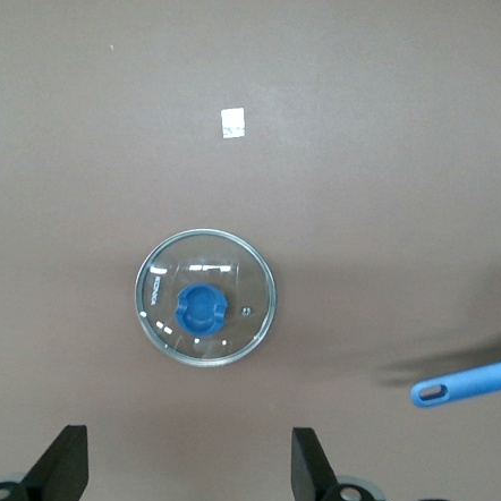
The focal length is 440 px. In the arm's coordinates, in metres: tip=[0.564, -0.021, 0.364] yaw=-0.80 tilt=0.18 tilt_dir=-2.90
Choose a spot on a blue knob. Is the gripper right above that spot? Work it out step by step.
Blue knob: at (203, 303)
Going straight down, the gripper lands at: (237, 254)
Offset right in the image ≈ -0.037 m
Offset up in the image ≈ -0.047 m
Image right, in the arm's axes = (cos(yaw), sin(yaw)) = (cos(-0.80), sin(-0.80)) = (0.697, -0.717)
Image up, in the arm's axes = (-sin(yaw), cos(yaw)) = (0.717, 0.697)
Move = offset right · image right + offset up · image up = -0.037 · (0.697, -0.717) + (-0.047) · (0.717, 0.697) = (-0.059, -0.006) m
Goal = tip + move = (0.564, -0.021) + (-0.059, -0.006) = (0.505, -0.027) m
Distance to move = √((-0.059)² + (-0.006)²) = 0.059 m
Lined up (within 0.02 m)? 0.059 ≥ 0.02, so no
